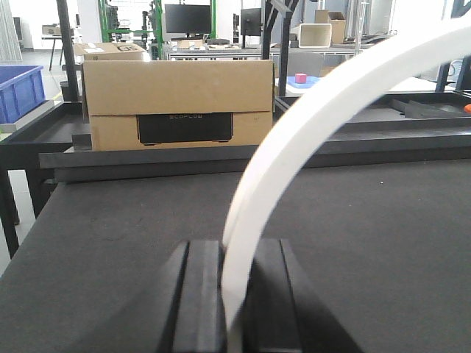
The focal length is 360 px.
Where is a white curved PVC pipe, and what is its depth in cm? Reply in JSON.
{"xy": [360, 80], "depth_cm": 8.2}
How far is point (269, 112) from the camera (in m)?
0.942
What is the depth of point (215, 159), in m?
0.928
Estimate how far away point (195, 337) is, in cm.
7.1
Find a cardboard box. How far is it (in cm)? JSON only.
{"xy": [152, 104], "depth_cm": 88.0}
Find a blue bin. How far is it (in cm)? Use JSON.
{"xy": [22, 88], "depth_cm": 146.1}
